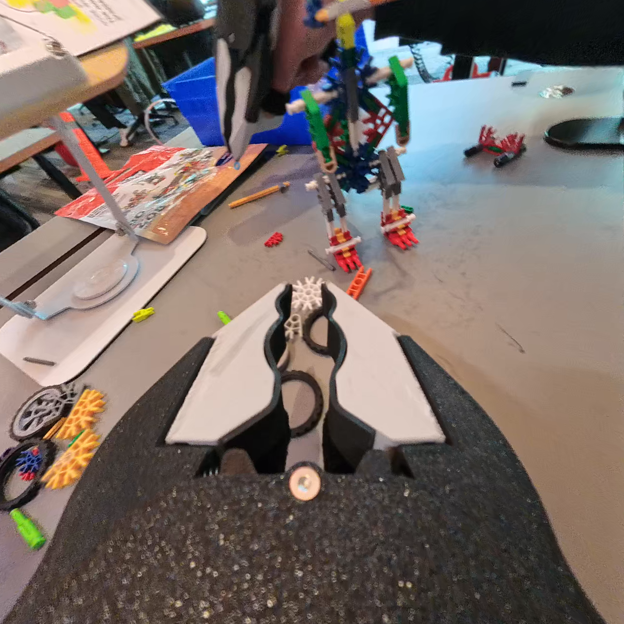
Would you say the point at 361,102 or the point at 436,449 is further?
the point at 361,102

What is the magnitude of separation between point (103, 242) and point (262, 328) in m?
0.412

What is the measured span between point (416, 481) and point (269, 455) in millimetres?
134

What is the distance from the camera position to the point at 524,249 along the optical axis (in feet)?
0.714

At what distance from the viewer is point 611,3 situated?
0.213m

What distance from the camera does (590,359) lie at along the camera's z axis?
160mm

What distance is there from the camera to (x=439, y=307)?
20.3cm

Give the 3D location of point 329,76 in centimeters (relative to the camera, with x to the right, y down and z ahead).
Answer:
(1.1, -15.3, 17.4)

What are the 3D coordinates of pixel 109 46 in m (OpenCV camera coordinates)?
(-0.179, -0.234, 0.236)

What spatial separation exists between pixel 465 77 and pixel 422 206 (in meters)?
1.472

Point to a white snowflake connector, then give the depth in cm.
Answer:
(307, 294), 23.6 cm

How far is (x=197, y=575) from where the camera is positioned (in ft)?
0.132

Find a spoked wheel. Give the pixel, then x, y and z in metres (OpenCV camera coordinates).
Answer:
(39, 413), at (-0.220, 0.082, 0.213)

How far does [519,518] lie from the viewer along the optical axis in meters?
0.050

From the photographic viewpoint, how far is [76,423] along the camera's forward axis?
20.3 centimetres

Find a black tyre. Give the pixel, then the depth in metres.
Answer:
(17, 475), 0.193 metres

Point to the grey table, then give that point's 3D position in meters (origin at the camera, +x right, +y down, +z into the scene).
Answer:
[508,305], at (0.141, -0.004, 0.192)

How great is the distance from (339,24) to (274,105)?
0.155m

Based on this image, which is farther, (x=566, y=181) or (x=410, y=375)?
(x=566, y=181)

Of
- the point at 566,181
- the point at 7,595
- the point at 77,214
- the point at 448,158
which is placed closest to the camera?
the point at 7,595

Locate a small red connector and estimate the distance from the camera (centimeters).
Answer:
(273, 239), 29.3 centimeters

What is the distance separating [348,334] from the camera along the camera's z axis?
0.316 feet
